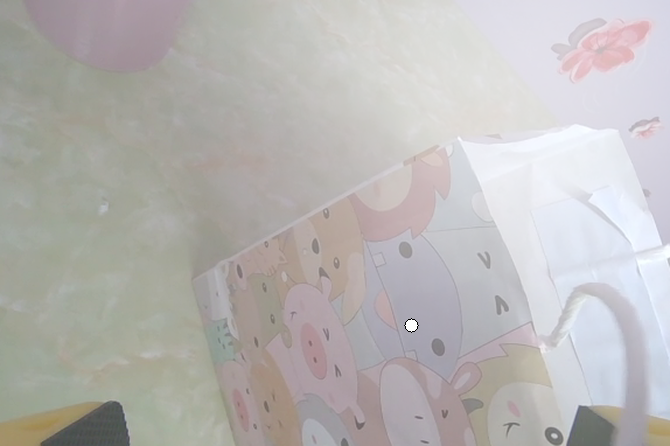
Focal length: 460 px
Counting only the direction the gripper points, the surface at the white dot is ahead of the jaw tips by 6.7 centimeters.
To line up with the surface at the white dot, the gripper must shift right.
